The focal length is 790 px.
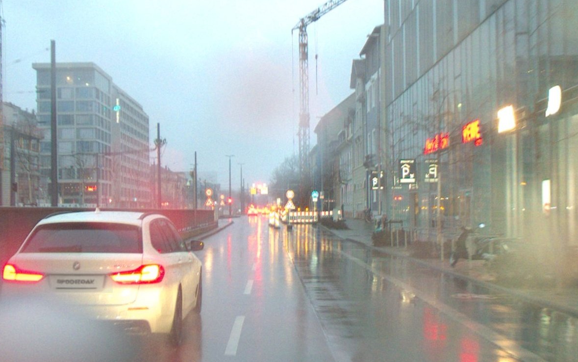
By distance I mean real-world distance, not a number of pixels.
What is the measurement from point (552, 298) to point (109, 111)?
969 cm

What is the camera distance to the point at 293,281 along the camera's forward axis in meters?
63.9

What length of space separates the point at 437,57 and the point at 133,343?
39325mm

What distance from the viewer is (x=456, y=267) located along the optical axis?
22849 millimetres

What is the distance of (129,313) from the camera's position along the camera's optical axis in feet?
23.4

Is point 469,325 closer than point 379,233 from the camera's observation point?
Yes

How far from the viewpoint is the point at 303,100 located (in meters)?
64.0

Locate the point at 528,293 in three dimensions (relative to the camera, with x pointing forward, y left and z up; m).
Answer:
(16.07, -4.83, -2.17)

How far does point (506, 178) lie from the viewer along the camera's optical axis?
31635 mm

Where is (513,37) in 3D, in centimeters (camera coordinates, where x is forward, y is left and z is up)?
(1723, -480, 292)

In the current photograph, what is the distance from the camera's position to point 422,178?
49.7m

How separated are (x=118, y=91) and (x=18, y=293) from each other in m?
1.99

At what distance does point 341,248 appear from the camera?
78.1 m

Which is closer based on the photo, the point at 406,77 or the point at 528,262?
the point at 528,262

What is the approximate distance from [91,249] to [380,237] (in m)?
30.0

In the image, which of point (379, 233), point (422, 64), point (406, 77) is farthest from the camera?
point (406, 77)

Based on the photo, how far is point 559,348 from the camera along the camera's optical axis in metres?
9.38

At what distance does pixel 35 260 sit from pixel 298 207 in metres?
57.3

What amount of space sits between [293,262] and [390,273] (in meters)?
27.8

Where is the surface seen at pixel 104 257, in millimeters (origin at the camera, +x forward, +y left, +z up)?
(7199, 1696, -669)

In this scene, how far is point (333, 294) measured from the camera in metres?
63.7

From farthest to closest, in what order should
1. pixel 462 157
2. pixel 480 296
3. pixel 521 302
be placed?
pixel 462 157
pixel 521 302
pixel 480 296
